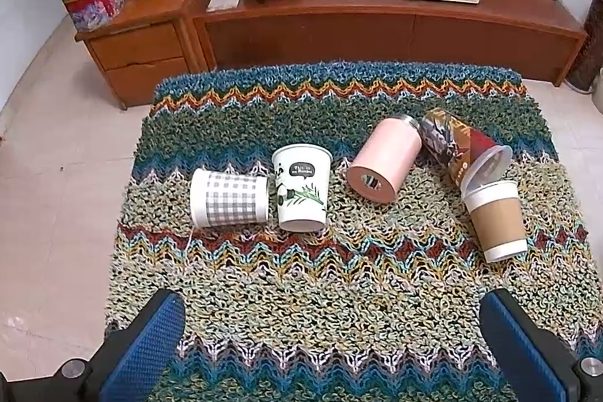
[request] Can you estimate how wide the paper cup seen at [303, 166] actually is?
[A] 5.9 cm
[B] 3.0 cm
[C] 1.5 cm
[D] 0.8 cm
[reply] [A]
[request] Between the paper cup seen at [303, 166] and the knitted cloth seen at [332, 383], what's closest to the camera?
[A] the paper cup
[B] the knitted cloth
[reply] [B]
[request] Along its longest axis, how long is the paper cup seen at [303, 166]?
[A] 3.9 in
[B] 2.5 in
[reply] [A]
